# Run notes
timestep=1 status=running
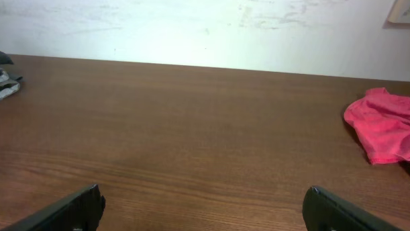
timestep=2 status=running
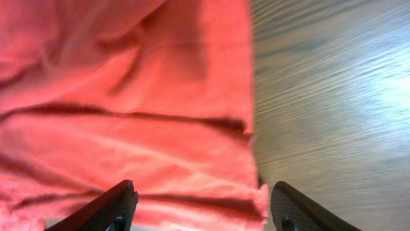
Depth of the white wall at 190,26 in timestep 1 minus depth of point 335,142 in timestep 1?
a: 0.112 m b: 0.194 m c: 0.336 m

b

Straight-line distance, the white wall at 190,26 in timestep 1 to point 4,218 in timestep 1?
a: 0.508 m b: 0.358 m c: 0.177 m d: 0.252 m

a

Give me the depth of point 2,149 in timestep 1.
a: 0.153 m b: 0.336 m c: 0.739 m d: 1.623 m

b

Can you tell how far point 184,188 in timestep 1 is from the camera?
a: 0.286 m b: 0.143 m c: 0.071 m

a

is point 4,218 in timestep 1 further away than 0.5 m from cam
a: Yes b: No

b

